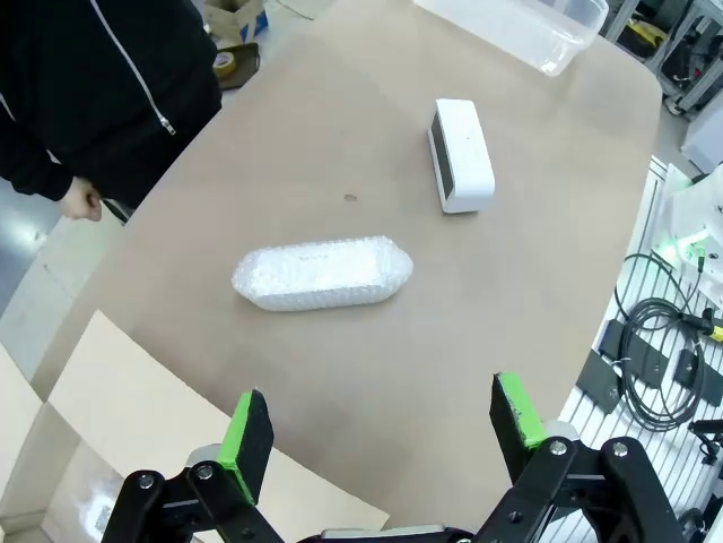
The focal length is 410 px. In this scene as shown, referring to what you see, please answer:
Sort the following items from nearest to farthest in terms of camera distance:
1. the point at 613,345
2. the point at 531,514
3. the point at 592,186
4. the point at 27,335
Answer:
the point at 531,514 → the point at 592,186 → the point at 613,345 → the point at 27,335

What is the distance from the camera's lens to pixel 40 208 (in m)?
1.46

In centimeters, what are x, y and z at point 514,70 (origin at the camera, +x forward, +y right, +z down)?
(56.5, 24.7, -32.6)

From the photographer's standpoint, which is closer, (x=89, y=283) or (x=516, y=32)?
(x=89, y=283)

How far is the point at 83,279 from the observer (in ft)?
4.49

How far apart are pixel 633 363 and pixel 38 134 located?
3.263 feet

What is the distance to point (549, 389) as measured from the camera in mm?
437

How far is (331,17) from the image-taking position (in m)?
0.59

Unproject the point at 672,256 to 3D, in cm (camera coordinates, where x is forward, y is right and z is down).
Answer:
(61.5, 59.3, -3.6)

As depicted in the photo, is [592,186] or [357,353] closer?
[357,353]

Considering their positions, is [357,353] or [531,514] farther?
[357,353]

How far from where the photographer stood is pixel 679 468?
1.711 feet

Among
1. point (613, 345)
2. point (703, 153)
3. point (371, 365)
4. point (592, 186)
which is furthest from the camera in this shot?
point (703, 153)

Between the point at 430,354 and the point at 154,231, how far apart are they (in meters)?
0.38

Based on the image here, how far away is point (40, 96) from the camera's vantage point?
14.85 inches

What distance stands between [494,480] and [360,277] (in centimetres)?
27.8

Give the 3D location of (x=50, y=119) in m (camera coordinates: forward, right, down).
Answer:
(0.413, -0.423, -0.212)

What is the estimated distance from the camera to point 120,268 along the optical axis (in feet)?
1.55

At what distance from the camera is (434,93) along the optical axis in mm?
548

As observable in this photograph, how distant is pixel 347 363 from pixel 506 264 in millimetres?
225

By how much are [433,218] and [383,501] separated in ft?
1.11

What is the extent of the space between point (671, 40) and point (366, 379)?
2134 mm

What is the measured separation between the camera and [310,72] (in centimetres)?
55.8
